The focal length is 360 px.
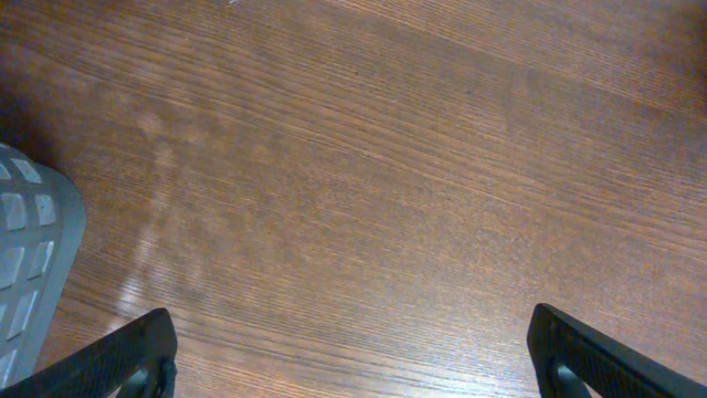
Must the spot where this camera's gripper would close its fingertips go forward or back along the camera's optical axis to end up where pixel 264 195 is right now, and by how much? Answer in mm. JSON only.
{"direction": "forward", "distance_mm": 169}

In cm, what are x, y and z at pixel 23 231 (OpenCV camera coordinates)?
(-17.4, 1.7, 18.6)

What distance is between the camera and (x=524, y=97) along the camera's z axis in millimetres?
274

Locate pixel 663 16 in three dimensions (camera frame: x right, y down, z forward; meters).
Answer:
(0.242, -0.144, 0.278)

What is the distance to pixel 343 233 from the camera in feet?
0.88

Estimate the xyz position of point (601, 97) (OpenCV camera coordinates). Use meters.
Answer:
(0.193, -0.079, 0.277)

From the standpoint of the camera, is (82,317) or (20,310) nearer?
(20,310)

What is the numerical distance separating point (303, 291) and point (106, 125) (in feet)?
0.61

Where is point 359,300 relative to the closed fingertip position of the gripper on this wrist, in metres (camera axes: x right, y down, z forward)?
(0.005, 0.042, 0.174)

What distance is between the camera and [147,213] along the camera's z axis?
260 millimetres

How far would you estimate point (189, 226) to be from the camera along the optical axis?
262mm

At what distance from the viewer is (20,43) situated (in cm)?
25.4

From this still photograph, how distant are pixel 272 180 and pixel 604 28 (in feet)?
0.93

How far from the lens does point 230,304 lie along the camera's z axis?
264mm

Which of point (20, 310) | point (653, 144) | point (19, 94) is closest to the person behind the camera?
point (20, 310)

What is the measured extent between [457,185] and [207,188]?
18.6 centimetres

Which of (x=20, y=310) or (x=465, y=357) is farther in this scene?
(x=465, y=357)

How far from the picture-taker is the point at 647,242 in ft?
0.92

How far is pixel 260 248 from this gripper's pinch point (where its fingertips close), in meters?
0.18

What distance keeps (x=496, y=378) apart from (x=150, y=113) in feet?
1.07

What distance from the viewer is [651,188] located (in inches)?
11.02

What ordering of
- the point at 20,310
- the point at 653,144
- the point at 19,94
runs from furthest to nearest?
the point at 653,144, the point at 19,94, the point at 20,310

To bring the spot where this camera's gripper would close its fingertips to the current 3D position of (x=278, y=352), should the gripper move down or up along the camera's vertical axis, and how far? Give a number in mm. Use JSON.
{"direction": "down", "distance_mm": 80}

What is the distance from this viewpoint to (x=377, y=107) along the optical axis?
0.27 m

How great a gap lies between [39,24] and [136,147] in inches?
4.32

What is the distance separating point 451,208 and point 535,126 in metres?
0.09

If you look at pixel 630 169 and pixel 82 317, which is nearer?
pixel 82 317
